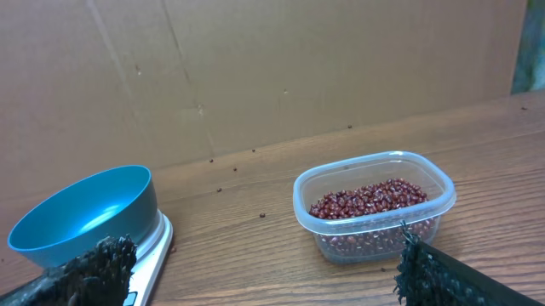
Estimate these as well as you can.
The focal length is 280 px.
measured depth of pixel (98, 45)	0.553 m.
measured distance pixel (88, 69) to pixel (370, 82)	0.588 m.
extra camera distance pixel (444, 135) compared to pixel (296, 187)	0.174 m.
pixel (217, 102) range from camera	0.600 m.
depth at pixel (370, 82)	0.579 m.
